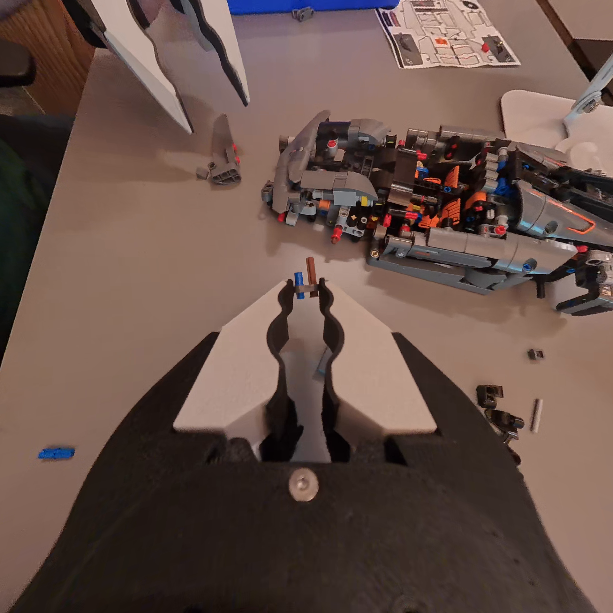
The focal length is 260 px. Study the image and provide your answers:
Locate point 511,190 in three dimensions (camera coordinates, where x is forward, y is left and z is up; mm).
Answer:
(174, -139, 78)

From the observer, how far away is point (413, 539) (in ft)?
0.14

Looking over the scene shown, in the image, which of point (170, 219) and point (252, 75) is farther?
point (252, 75)

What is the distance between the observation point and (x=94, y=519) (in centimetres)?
4.8

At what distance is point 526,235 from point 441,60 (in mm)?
287

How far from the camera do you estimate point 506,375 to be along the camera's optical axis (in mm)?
190

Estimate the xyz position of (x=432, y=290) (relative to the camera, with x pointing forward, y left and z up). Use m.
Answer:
(0.209, -0.102, 0.013)

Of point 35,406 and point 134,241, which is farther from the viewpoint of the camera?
point 134,241

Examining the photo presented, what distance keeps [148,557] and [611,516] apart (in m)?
0.27

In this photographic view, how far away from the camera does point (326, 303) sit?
120 millimetres

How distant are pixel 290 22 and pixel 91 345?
1.386 feet

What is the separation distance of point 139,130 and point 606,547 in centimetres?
47.0

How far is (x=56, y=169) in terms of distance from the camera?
0.858 ft

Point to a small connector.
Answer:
(306, 292)

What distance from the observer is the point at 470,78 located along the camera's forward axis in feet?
1.01

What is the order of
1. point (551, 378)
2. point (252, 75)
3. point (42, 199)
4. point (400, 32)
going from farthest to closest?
point (400, 32) > point (252, 75) > point (42, 199) > point (551, 378)

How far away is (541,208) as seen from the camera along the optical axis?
0.539ft

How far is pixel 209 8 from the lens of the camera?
0.18 metres
